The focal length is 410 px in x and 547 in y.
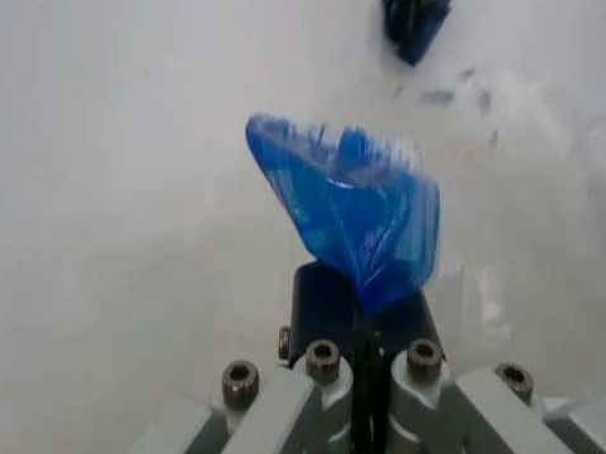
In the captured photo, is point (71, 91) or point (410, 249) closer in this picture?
point (410, 249)

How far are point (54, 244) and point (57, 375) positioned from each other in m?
0.09

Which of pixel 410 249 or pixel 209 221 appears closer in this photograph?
pixel 410 249

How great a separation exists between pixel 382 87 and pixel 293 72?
0.267ft

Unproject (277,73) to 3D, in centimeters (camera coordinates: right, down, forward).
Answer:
(-2.0, -9.0, 32.5)

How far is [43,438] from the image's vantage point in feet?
1.16

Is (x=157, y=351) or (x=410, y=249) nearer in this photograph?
(x=410, y=249)

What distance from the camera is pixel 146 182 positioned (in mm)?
318

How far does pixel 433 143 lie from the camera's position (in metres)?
0.39

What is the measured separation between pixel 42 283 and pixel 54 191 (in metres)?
0.06

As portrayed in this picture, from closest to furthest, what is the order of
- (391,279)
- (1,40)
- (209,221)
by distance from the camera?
(391,279) → (1,40) → (209,221)

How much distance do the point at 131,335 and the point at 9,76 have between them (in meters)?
0.17

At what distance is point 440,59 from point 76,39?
0.29 m

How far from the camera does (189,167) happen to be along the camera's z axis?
32.6 cm

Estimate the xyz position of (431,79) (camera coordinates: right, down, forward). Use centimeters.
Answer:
(11.6, -9.9, 37.0)

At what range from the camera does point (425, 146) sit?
38.9 centimetres

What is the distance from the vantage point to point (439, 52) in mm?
364

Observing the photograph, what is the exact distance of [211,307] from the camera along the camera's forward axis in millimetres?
368

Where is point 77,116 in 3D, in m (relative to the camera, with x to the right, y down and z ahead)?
(-0.157, -0.058, 0.290)

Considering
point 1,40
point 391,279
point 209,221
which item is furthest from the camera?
point 209,221

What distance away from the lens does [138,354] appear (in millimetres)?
359

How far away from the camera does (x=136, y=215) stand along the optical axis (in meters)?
0.32

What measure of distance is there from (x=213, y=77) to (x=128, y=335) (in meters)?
0.18
